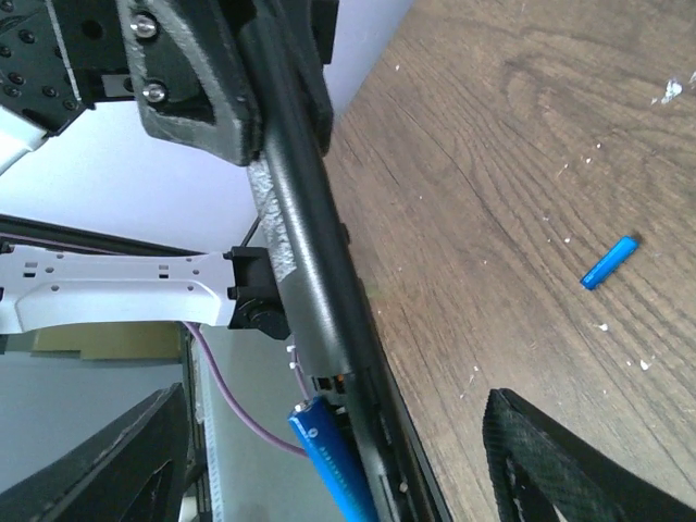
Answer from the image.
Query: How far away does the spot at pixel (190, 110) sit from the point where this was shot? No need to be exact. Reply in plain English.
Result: Relative to the camera, the spot at pixel (190, 110) sits at a depth of 14 cm.
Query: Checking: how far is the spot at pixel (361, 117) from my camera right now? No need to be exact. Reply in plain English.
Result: The spot at pixel (361, 117) has a depth from the camera of 58 cm.
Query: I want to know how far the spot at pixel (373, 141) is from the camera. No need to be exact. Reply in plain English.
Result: The distance between the camera and the spot at pixel (373, 141) comes out to 55 cm.
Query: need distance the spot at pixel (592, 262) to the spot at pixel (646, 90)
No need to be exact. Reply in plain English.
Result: The segment joining the spot at pixel (592, 262) and the spot at pixel (646, 90) has a length of 12 cm.
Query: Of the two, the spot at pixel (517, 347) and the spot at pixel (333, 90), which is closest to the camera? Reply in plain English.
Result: Looking at the spot at pixel (517, 347) and the spot at pixel (333, 90), what sits nearer the lens is the spot at pixel (517, 347).
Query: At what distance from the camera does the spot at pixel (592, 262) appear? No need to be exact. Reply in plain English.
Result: The spot at pixel (592, 262) lies at roughly 30 cm from the camera.
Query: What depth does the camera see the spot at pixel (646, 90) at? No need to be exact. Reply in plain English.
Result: The distance between the camera and the spot at pixel (646, 90) comes out to 29 cm.
